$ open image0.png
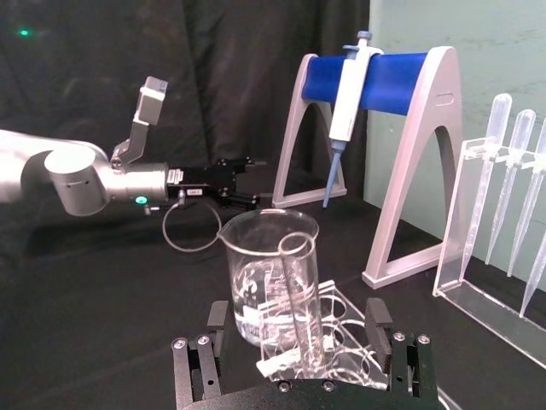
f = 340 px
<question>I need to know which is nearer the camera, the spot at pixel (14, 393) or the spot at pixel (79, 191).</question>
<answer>The spot at pixel (14, 393)</answer>
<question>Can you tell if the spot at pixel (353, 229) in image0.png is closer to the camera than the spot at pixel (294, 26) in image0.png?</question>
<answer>Yes</answer>
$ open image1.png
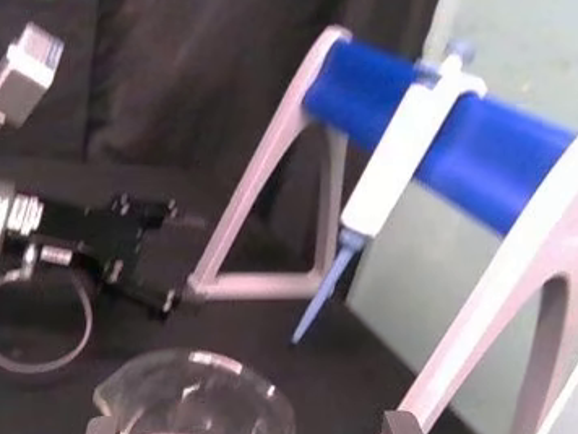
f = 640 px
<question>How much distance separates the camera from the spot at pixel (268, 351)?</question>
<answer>About 0.590 m</answer>
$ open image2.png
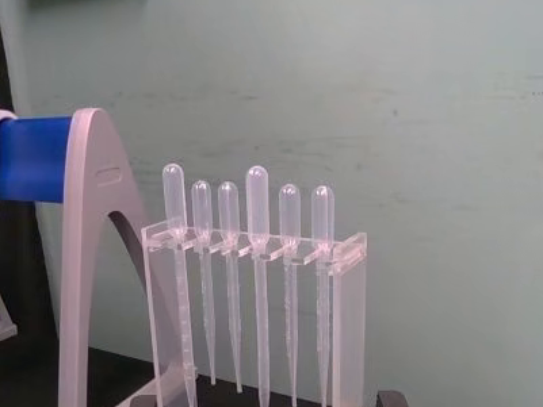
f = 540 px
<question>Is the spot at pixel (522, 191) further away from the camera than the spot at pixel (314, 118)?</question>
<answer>No</answer>
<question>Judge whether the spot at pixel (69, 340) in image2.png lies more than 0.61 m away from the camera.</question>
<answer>No</answer>
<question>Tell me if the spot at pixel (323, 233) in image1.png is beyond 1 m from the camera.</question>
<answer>No</answer>
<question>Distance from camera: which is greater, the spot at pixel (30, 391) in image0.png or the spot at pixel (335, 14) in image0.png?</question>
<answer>The spot at pixel (335, 14) in image0.png</answer>
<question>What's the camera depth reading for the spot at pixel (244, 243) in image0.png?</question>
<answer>About 0.355 m</answer>
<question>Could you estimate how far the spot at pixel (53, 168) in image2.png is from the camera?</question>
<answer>About 0.411 m</answer>
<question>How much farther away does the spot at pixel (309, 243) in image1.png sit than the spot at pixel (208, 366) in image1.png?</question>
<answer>About 0.729 m</answer>
